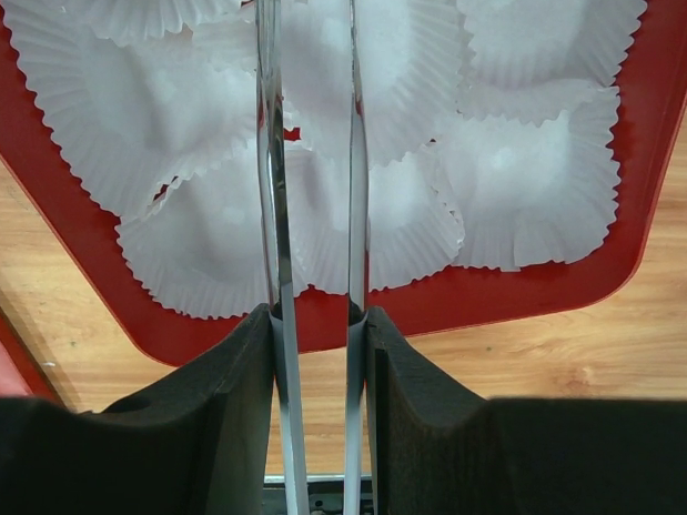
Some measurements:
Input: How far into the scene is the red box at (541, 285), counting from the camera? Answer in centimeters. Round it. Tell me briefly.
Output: It's 19 cm away.
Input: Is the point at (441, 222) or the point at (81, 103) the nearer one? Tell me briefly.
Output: The point at (81, 103) sits closer.
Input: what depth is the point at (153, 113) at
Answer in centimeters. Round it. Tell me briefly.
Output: Roughly 18 cm from the viewpoint.
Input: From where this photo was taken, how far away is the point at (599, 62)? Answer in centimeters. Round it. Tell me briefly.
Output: I'd estimate 16 cm.
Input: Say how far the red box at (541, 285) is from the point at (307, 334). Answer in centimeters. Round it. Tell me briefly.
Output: That's roughly 9 cm.
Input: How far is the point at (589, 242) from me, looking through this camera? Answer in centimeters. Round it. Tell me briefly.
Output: The camera is 18 cm from the point at (589, 242).
